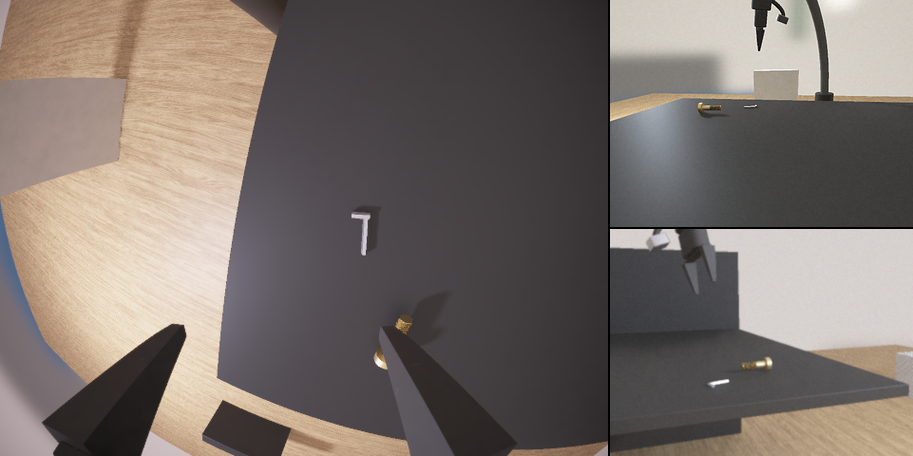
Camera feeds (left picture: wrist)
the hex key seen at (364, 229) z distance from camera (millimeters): 325
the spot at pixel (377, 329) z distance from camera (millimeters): 378
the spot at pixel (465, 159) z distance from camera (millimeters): 272
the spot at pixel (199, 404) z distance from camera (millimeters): 2064
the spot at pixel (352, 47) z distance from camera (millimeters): 261
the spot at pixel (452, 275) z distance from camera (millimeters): 322
